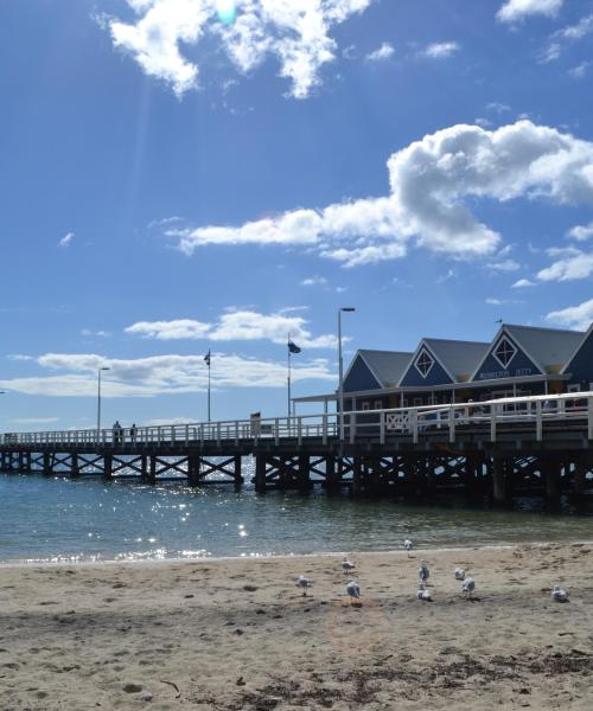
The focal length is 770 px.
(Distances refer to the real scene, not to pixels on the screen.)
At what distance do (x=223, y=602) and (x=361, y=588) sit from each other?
1.79 meters

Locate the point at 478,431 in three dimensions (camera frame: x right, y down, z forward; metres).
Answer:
(5.63, 2.37, 23.80)

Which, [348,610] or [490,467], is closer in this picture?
[348,610]

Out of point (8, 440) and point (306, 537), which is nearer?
point (306, 537)

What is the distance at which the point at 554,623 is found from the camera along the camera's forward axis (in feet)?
24.5

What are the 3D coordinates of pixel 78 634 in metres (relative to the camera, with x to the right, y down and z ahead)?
(-2.13, 2.73, 7.52)

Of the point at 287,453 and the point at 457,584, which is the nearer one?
the point at 457,584

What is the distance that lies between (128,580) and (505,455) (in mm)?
14491

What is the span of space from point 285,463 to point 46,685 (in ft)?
92.3

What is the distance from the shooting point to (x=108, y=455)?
46.6 m

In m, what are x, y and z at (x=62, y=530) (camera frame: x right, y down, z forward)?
(-6.10, 4.56, 20.05)

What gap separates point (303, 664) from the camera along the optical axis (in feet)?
20.9

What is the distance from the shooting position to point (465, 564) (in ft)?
38.4

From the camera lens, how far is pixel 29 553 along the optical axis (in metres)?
15.6

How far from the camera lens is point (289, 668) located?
6262 millimetres

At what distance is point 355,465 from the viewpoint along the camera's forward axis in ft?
96.3

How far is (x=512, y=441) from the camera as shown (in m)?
21.9

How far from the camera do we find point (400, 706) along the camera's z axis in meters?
5.39

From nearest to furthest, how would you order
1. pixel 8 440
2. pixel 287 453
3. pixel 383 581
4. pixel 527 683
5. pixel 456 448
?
pixel 527 683
pixel 383 581
pixel 456 448
pixel 287 453
pixel 8 440

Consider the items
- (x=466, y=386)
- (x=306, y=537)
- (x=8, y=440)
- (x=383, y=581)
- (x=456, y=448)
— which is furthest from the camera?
(x=8, y=440)

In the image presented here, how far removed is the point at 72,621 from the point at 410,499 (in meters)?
20.2

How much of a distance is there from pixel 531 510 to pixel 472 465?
31.5 ft

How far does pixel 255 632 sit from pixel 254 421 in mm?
26968
